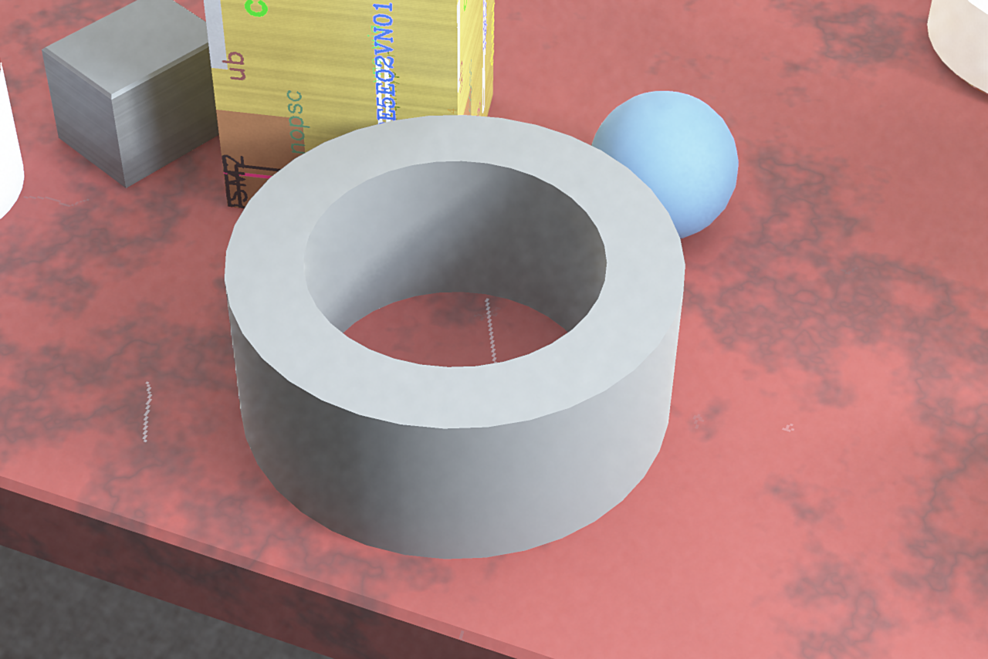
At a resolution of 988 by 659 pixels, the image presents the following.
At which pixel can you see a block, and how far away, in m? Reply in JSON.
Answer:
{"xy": [134, 89], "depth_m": 0.543}

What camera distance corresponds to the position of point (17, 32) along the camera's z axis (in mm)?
618

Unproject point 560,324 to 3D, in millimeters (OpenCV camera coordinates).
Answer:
(19, -1, 524)

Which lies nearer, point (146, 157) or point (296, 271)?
point (296, 271)

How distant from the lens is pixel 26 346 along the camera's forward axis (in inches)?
20.32

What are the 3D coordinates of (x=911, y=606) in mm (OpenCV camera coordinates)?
(101, 67, 457)

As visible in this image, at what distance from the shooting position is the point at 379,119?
525mm

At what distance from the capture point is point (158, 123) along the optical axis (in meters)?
0.56

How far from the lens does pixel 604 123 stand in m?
0.53

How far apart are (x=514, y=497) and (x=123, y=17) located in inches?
8.27

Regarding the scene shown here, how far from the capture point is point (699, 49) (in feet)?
2.02

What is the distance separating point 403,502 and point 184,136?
0.17 metres

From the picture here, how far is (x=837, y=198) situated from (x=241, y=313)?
0.652ft

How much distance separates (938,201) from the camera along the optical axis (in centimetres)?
56.4

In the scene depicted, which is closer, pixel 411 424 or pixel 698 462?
pixel 411 424

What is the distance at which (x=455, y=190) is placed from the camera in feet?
1.66

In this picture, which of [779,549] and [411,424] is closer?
[411,424]

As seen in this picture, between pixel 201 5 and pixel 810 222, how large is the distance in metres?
0.22
